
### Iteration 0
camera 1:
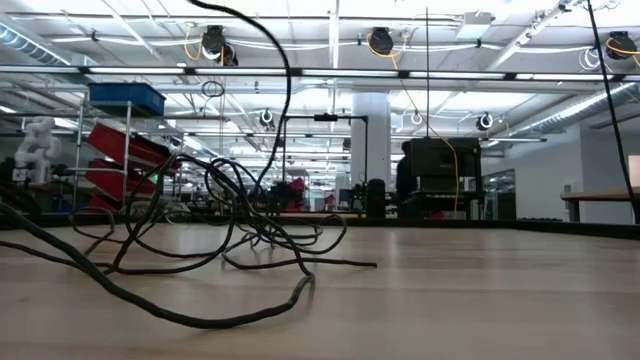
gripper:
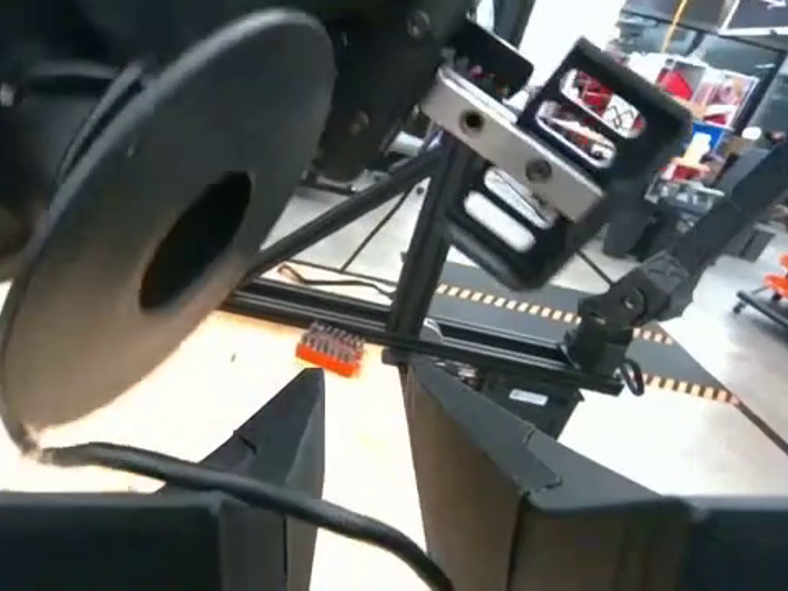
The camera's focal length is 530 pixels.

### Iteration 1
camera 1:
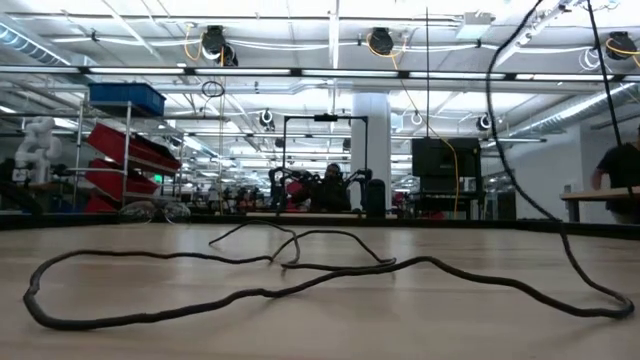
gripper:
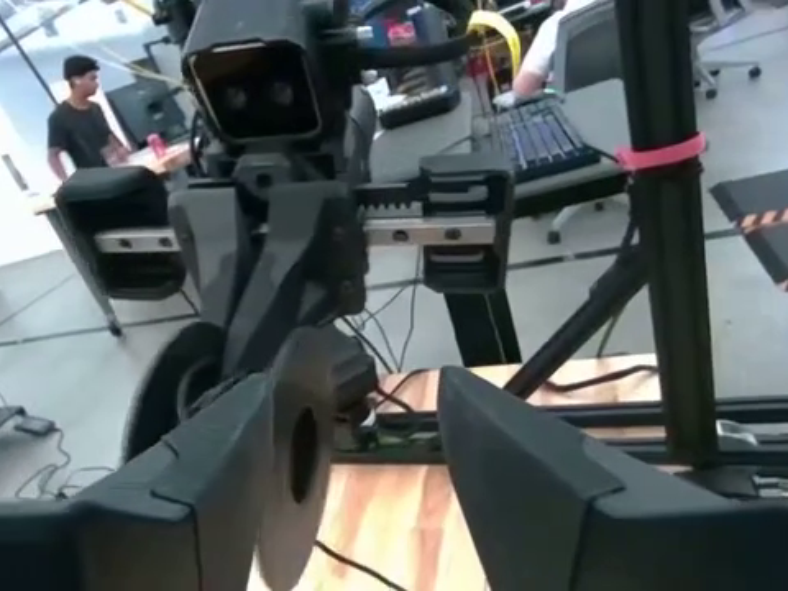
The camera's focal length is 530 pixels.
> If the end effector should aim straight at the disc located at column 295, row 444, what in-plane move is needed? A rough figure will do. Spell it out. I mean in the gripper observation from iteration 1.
Left by two centimetres, down by three centimetres.
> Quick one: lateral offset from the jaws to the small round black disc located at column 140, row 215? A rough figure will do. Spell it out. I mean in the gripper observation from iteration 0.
Left by three centimetres.
